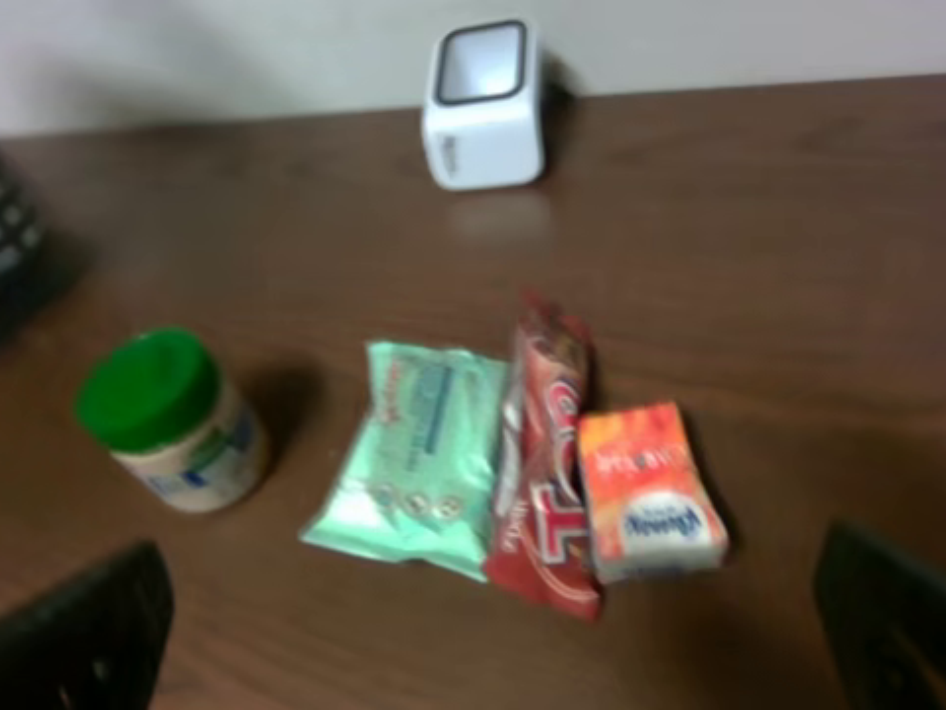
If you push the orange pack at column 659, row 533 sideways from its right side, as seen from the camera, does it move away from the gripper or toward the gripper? toward the gripper
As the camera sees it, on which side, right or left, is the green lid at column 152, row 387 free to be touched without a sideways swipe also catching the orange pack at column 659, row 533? left
